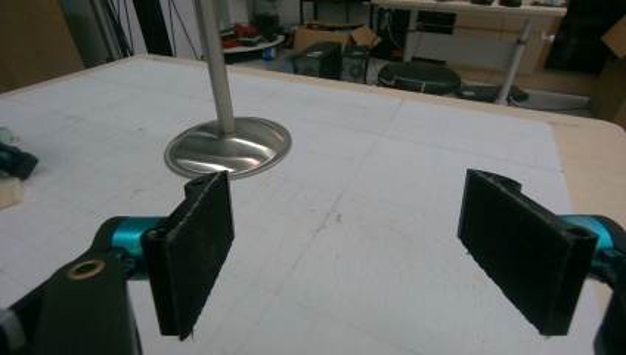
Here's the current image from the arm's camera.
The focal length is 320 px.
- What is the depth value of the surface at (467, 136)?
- 15.6 in
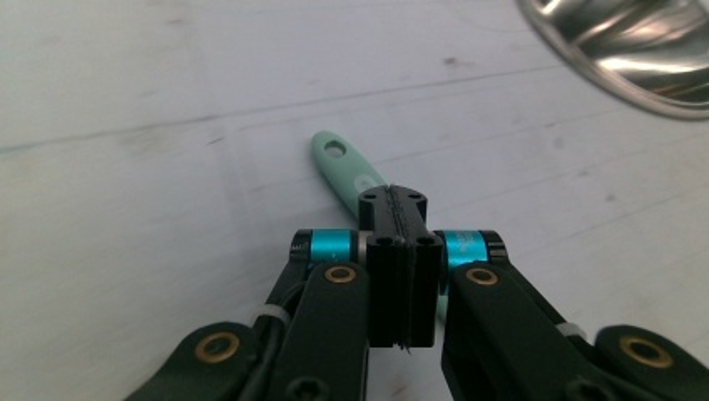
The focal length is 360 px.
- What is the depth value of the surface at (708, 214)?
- 6.4 in
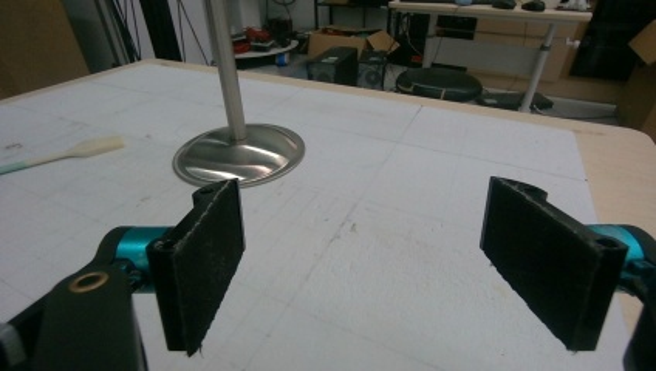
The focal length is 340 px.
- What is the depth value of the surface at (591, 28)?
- 83.4 in
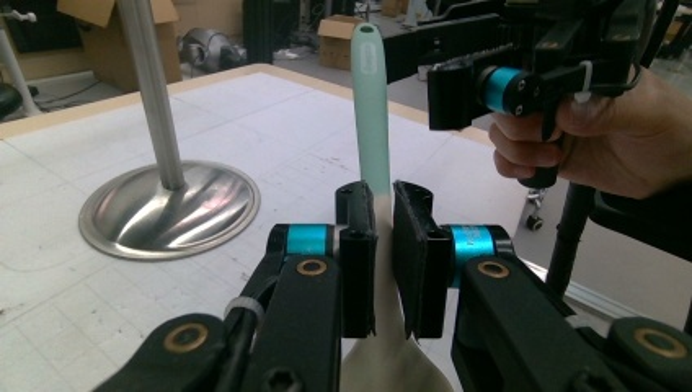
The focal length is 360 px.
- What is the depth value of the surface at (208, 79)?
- 24.0 in
